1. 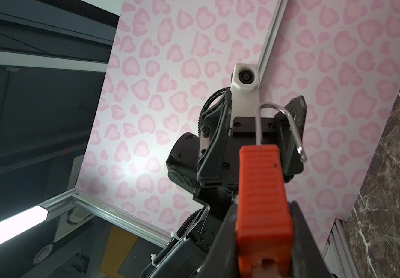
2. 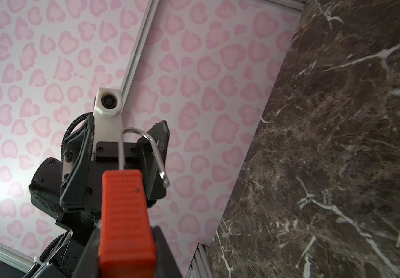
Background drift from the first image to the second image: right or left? Left
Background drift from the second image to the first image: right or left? Right
